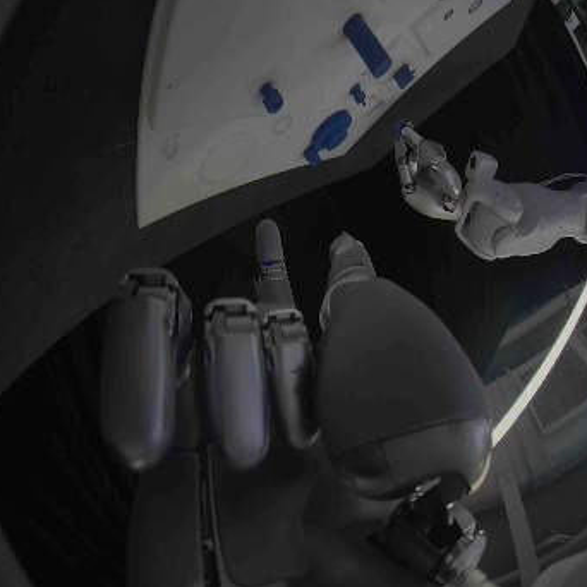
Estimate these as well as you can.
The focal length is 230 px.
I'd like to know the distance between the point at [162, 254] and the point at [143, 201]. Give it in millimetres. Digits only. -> 130
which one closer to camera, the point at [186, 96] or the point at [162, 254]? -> point at [186, 96]
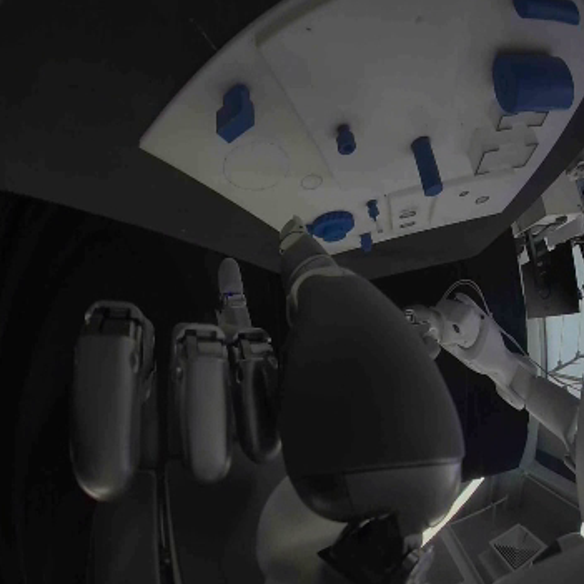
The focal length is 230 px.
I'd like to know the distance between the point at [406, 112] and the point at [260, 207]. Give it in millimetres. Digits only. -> 178
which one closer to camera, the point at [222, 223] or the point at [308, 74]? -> point at [308, 74]
